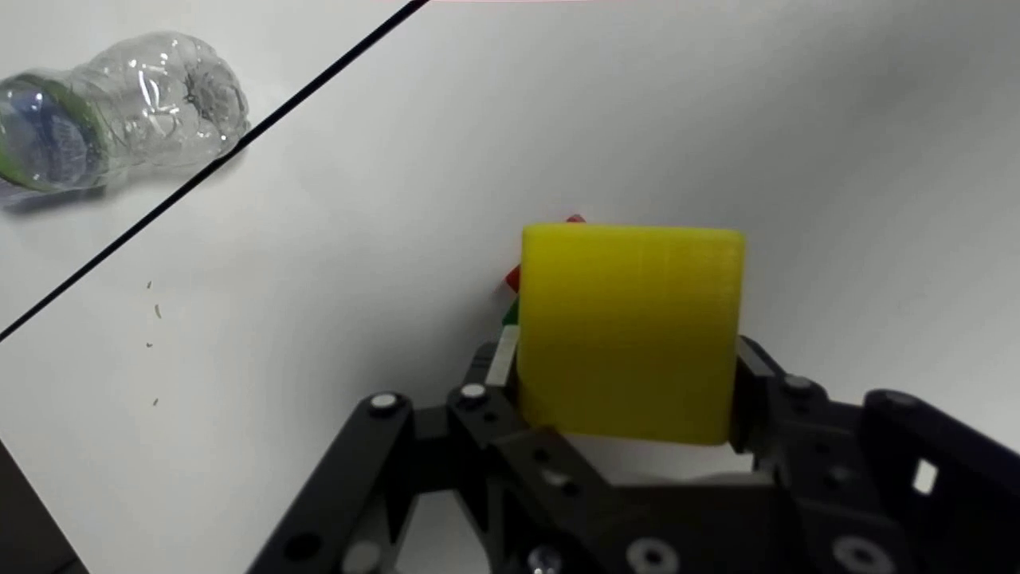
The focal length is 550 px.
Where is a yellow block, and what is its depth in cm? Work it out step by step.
Location: (628, 288)
Edge pixels: (520, 323), (735, 338)
Span in the image = √((735 − 520)² + (338 − 323)²) = 216 px
Real span ≈ 5.3 cm
Depth = focal length × real span / span in the image = 550 × 5.3 / 216 = 13.5 cm
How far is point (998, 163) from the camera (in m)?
0.278
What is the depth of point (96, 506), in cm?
44.1
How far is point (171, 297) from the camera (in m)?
0.392
